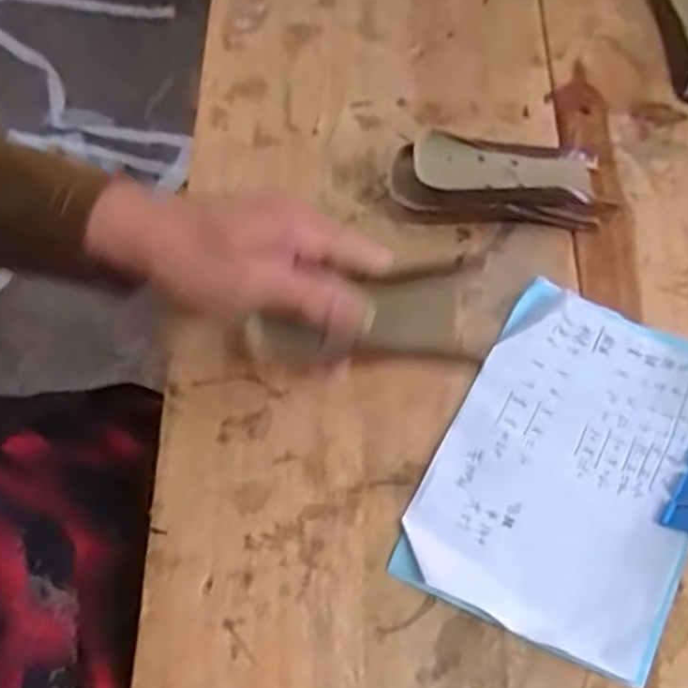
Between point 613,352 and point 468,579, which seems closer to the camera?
point 468,579

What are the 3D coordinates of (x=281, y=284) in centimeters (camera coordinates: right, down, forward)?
(-2.7, -2.4, 32.3)

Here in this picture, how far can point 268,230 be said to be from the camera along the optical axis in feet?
1.076

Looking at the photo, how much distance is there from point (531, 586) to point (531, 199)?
22.3 centimetres

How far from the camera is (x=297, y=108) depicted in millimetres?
483

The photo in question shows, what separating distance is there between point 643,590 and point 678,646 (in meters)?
0.031

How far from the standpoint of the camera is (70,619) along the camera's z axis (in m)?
0.311

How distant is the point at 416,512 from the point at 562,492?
0.252 ft

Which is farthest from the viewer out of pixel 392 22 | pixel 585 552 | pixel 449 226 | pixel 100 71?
pixel 100 71

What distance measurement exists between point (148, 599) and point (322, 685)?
3.73 inches

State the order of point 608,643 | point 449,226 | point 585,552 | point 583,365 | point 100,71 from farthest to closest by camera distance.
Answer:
point 100,71, point 449,226, point 583,365, point 585,552, point 608,643

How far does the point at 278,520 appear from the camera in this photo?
348 mm

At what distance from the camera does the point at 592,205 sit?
431 mm

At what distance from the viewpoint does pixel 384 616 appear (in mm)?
320

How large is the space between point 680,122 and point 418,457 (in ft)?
0.967

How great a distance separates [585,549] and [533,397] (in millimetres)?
88

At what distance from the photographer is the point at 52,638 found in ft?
0.977

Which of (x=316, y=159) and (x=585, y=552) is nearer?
(x=585, y=552)

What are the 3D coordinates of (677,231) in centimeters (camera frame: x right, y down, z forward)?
(20.1, -6.5, 42.1)

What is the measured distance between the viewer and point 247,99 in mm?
486

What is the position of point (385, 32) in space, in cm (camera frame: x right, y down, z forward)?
(3.1, -20.8, 51.8)

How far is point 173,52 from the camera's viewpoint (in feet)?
5.285
